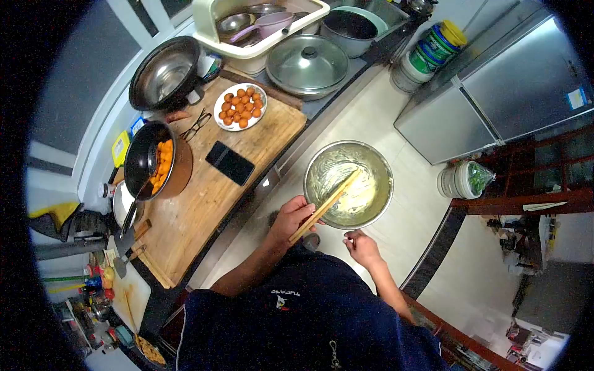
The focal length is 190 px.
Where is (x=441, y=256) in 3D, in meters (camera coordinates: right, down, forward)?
(1.150, 0.626, 1.418)

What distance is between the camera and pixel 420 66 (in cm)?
116.0

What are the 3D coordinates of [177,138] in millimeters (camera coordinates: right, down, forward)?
(-488, -177, 507)

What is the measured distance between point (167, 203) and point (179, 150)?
0.192 meters

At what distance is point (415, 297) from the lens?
136.9cm

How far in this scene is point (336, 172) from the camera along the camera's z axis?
0.450 m

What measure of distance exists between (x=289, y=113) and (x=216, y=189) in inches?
12.98

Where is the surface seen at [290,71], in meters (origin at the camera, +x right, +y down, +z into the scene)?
(-0.098, -0.410, 0.565)

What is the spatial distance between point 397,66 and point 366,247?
1.720m

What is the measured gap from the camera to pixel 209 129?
538mm

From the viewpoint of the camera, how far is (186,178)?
0.509 m

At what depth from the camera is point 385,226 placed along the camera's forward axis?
170.5 centimetres

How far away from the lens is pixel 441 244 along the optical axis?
1.428m

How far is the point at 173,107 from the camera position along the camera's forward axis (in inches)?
18.59

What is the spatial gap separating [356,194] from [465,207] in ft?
5.494

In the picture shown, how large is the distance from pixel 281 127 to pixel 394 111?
1.369 meters

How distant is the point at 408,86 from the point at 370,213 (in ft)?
5.142

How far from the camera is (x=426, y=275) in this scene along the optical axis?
54.99 inches
